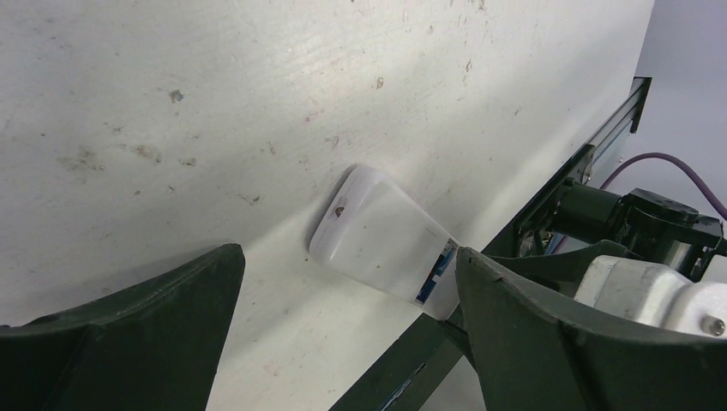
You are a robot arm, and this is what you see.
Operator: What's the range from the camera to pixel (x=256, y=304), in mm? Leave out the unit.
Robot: 172
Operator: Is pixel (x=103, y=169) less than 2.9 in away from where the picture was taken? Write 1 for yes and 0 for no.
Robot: 0
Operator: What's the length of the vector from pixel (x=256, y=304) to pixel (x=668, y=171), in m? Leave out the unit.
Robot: 0.719
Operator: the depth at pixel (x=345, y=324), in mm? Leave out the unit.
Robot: 229
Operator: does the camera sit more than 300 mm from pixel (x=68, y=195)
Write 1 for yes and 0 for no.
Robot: 0
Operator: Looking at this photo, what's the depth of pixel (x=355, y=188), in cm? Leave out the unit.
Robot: 17.4
